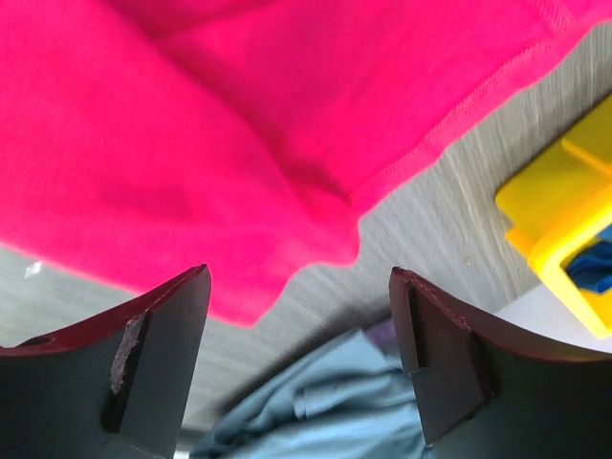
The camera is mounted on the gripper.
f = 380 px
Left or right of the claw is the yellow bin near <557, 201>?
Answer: right
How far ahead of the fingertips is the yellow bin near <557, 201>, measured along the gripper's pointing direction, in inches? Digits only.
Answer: 2.7
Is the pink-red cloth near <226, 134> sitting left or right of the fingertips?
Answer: left
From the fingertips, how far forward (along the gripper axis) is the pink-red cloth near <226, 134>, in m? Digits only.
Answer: 0.045
